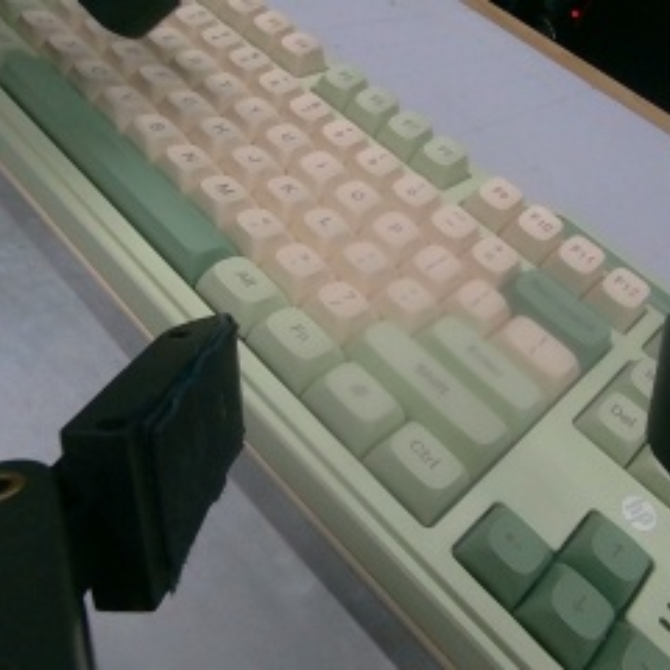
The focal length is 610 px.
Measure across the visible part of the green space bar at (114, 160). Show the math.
Real size ≈ 1.7 cm
Edge pixels: (92, 182), (130, 146)
Size in pixels = √((130 − 92)² + (182 − 146)²) = 52 px
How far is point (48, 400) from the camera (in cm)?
16.2
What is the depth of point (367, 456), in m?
0.153
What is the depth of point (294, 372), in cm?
16.0
